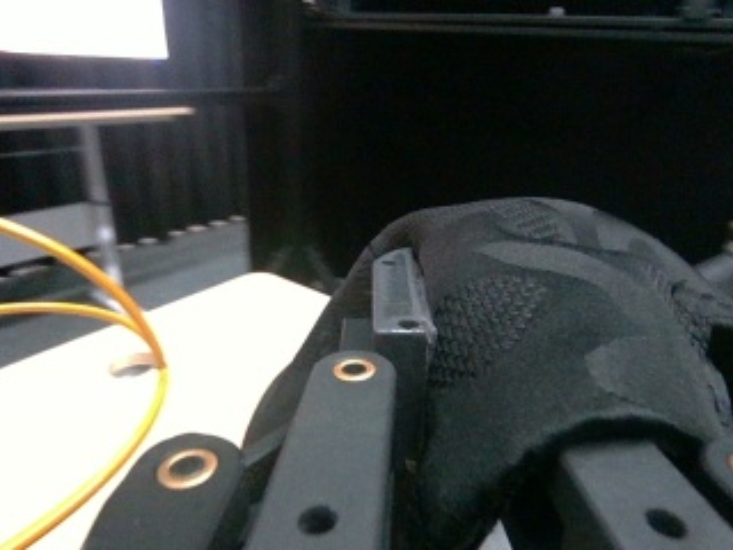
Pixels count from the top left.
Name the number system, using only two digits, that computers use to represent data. Binary
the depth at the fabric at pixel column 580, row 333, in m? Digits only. 0.072
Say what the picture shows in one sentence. It shows a close-up of a black fabric item by dark gripper parts, with a pale table and a yellow-orange cable to the left.
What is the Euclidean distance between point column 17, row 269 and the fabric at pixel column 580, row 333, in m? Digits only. 2.396
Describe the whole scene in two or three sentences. A black fabric item with patches of textured mesh sits close to the camera, among dark grey gripper parts with holes and copper-coloured rings. To the left is a pale tabletop with a looping yellow-orange cable. The background is dark, with black curtain-like material, another table and a bright white area at the top left.
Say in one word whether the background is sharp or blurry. Blurry
